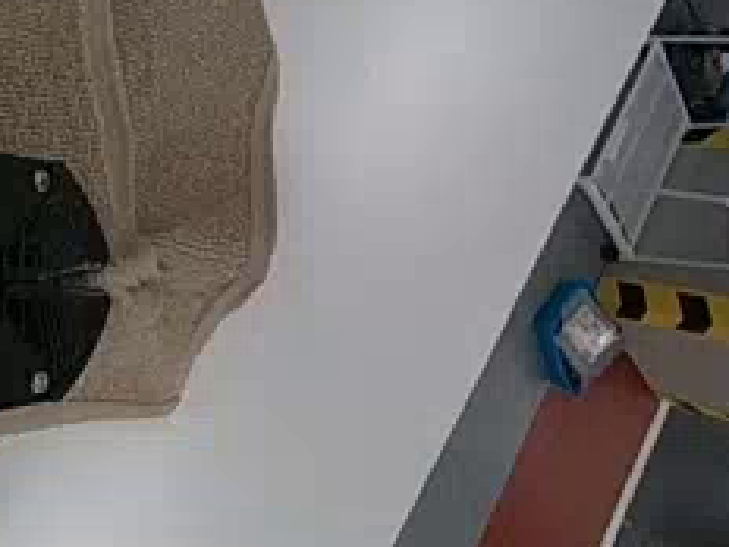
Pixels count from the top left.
Where along the depth axis is the spot at pixel (648, 322), counting from the camera?
Approximately 2.128 m.

Checking: how far is the spot at pixel (630, 48) from my camera right now?
Approximately 0.492 m.

What depth would a depth sensor at the camera report for the spot at pixel (205, 14)?
Approximately 0.243 m.

From the camera, how far is the spot at pixel (532, 397)?
Approximately 2.104 m.

